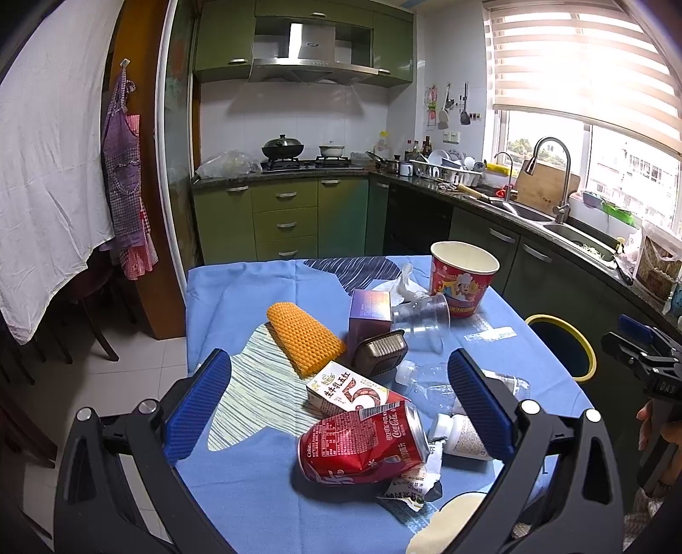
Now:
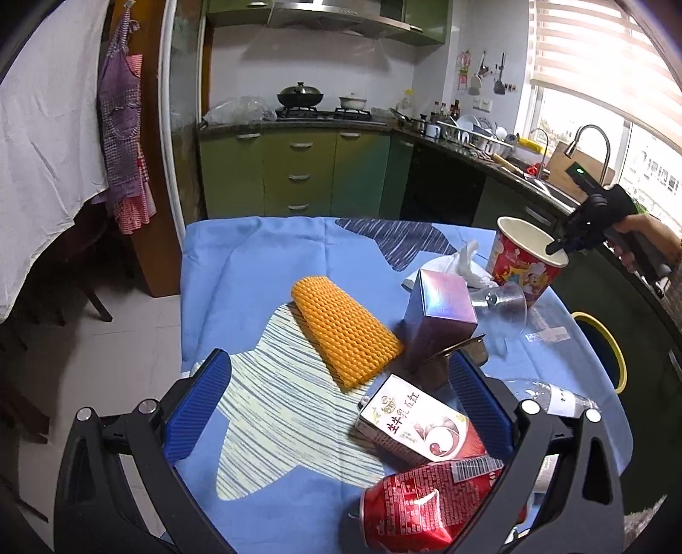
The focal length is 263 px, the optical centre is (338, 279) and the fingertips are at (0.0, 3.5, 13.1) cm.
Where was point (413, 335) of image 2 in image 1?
[348, 335]
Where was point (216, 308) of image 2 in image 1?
[213, 329]
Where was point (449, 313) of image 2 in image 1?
[369, 315]
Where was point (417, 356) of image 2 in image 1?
[353, 350]
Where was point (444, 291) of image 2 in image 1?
[368, 301]
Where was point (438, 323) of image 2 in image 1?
[360, 322]
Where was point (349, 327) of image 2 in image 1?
[306, 334]
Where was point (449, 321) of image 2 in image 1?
[368, 321]
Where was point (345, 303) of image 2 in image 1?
[304, 319]
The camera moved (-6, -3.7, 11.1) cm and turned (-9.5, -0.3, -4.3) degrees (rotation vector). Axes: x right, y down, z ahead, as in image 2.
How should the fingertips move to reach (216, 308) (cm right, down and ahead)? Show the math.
In image 1: (213, 329)
Lens distortion: small
Without the rotation = (213, 329) rotated by (9.5, 0.3, 4.3) degrees = (215, 276)
Parallax in y = 276 - 308 = -32 px
Pixels from centre = 276 - 279 = -3 px
Depth = (focal length · move down - pixels from centre · move ahead) / parallax = (263 · (-3.7) - (-3) · 11.1) / (-32) = (-973.1 - (-33.3)) / (-32) = -939.8 / (-32) = 29.4 cm
Right of the camera ≈ -14.9 cm
Down from the camera ≈ 3.6 cm
Offset = (right, down, depth) - fingertips = (-14.9, 3.6, 29.4) - (0.0, 3.5, 13.1) = (-14.9, 0.1, 16.3) cm
Between the fingers? no
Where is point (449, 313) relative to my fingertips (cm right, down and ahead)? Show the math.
In image 1: (369, 315)
Lens distortion: too large to triangulate
Depth ≈ 21.8 cm
Right of the camera ≈ 9.9 cm
Down from the camera ≈ 3.1 cm
Offset = (right, down, depth) - fingertips = (9.9, 3.1, 21.8) - (0.0, 3.5, 13.1) = (9.9, -0.4, 8.7) cm
Between the fingers? no
